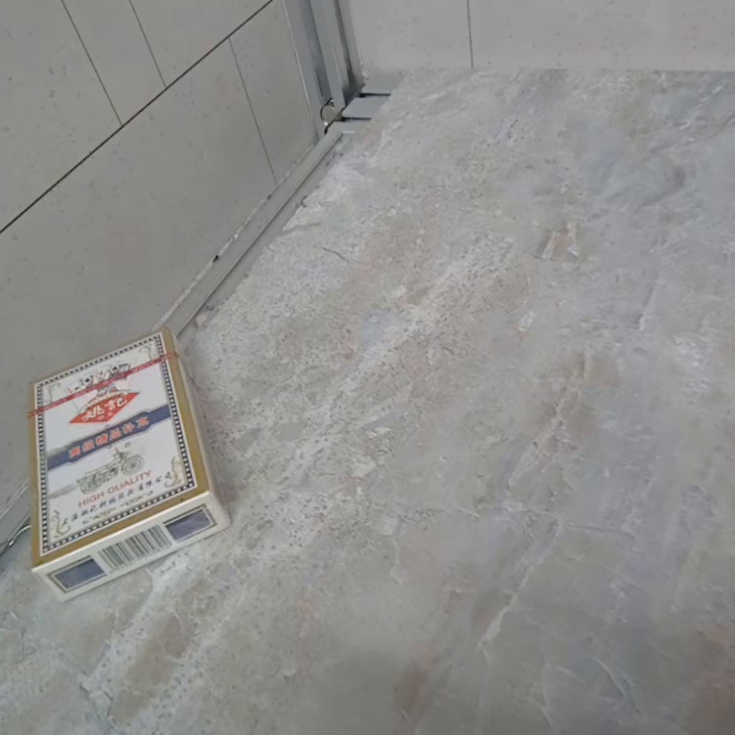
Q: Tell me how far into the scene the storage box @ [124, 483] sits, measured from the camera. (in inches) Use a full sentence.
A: The distance from the camera to the storage box @ [124, 483] is 8.6 inches.
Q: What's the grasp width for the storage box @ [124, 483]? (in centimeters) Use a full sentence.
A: A grasp on the storage box @ [124, 483] requires a jaw opening of about 5.7 centimeters.
